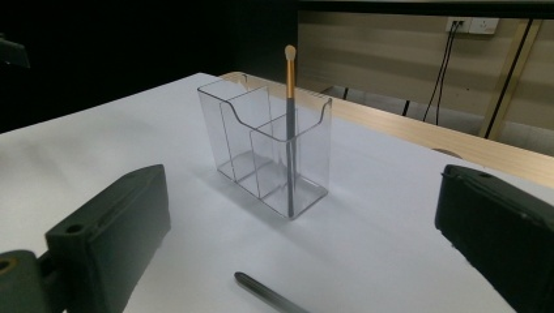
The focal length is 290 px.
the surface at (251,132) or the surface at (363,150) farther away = the surface at (363,150)
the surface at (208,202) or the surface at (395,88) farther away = the surface at (395,88)
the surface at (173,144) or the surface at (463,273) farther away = the surface at (173,144)
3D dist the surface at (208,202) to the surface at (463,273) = 22.5 cm
